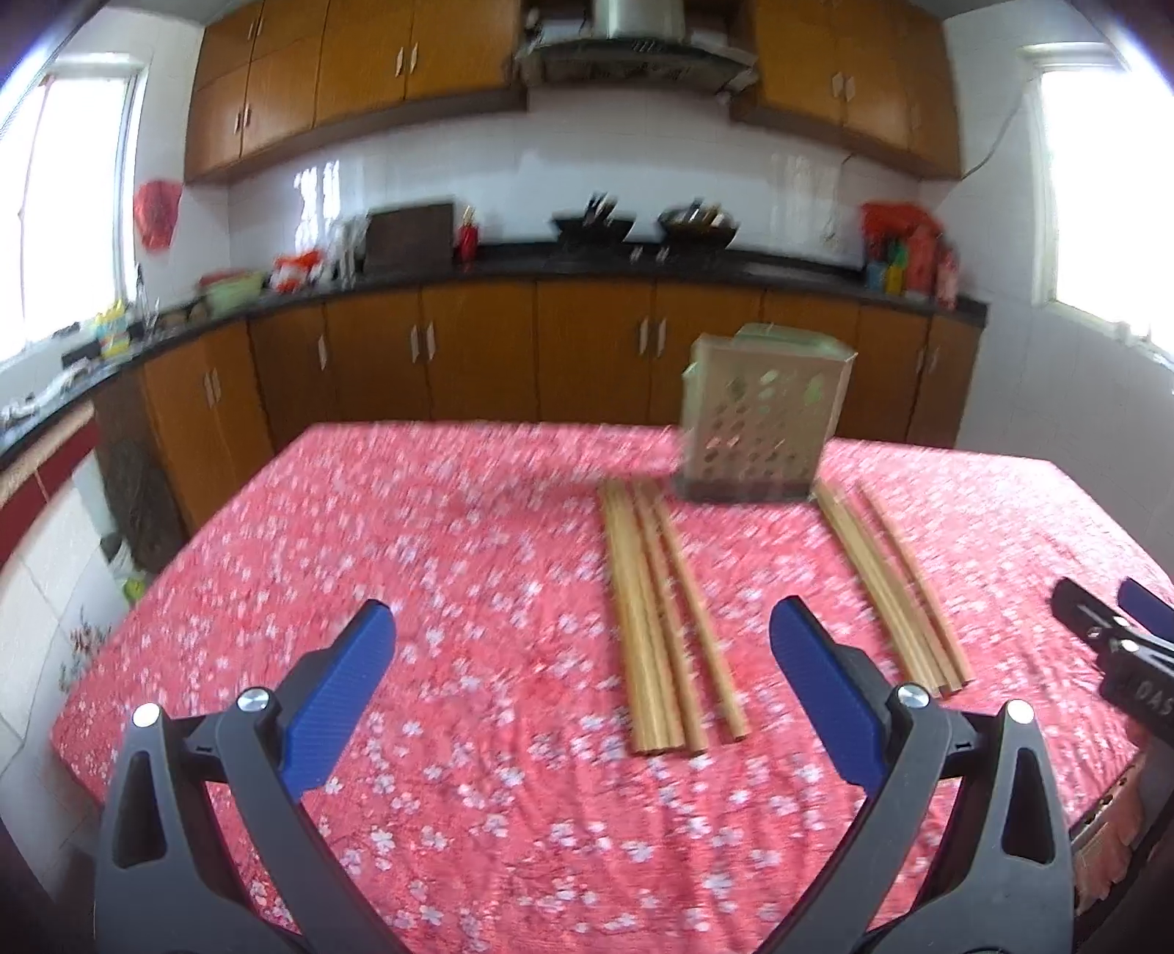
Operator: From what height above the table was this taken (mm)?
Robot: ~194 mm
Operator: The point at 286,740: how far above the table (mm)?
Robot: ~126 mm
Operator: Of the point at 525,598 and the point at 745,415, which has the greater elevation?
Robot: the point at 745,415
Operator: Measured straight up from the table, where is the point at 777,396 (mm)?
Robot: ~93 mm
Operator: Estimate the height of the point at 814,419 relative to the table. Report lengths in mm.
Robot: ~75 mm
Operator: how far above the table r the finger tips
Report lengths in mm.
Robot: ~100 mm
